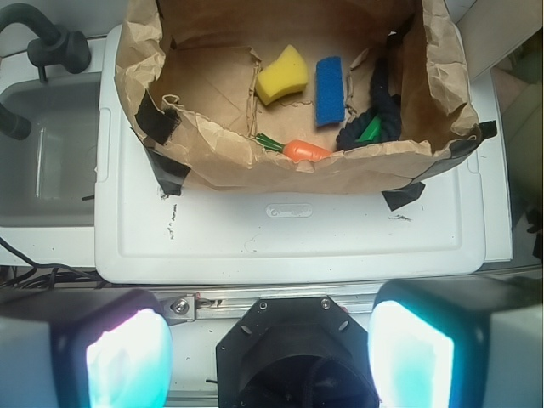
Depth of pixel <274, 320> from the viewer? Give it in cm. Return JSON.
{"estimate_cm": 25.8}

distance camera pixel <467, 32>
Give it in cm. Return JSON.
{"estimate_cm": 27.3}

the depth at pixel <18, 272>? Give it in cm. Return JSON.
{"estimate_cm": 31.3}

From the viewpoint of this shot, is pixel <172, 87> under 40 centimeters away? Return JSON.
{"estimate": true}

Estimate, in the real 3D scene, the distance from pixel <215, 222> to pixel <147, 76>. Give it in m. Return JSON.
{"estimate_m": 0.151}

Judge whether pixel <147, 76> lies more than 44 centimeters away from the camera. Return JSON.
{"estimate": false}

